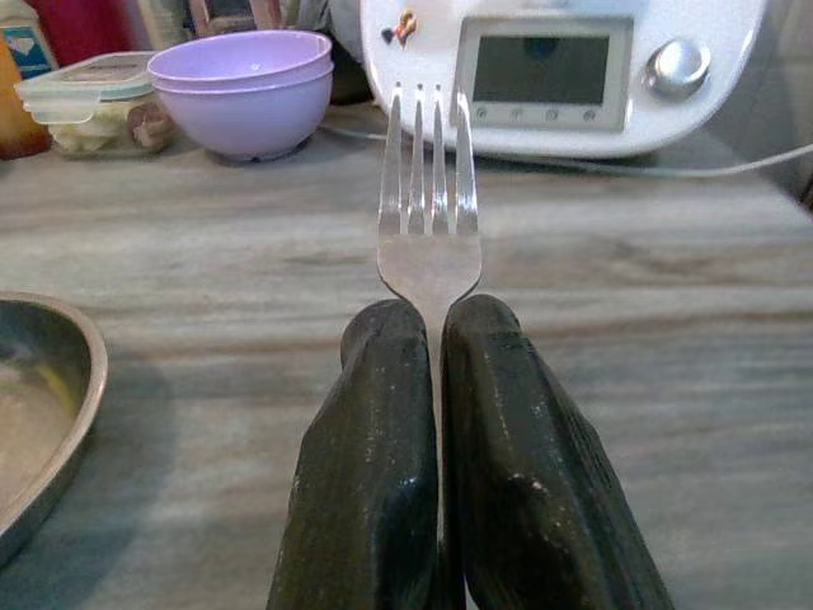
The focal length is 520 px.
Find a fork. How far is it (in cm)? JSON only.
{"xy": [430, 261], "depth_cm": 11.7}
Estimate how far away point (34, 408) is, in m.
0.189
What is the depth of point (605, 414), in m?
0.196
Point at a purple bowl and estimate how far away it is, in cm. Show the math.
Location: (249, 123)
Endpoints: (180, 126), (324, 112)
Size in the image = √((324 - 180)² + (126 - 112)²) = 145 px
Physical size ≈ 11.3 cm
Depth = focal length × physical size / size in the image = 520 × 11.3 / 145 = 40.5 cm
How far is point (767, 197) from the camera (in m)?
0.345
